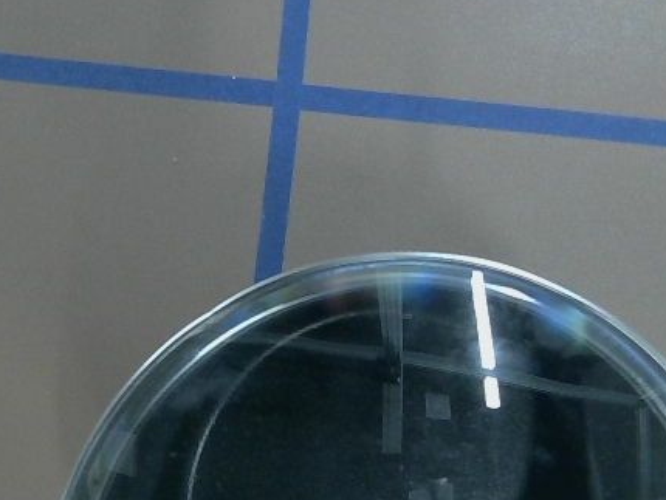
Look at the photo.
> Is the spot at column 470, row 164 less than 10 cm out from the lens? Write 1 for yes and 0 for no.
0
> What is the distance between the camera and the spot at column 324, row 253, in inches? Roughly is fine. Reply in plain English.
The estimated depth of the spot at column 324, row 253 from the camera is 11 in.
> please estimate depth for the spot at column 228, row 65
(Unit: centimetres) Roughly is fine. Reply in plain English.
The camera is separated from the spot at column 228, row 65 by 28 cm.
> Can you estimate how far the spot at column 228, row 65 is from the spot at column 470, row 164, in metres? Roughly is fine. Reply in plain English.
The spot at column 470, row 164 and the spot at column 228, row 65 are 0.10 m apart.
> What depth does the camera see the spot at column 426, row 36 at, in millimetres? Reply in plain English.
The spot at column 426, row 36 sits 277 mm from the camera.
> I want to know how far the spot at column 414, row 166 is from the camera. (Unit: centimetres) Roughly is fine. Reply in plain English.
From the lens, the spot at column 414, row 166 is about 27 cm away.
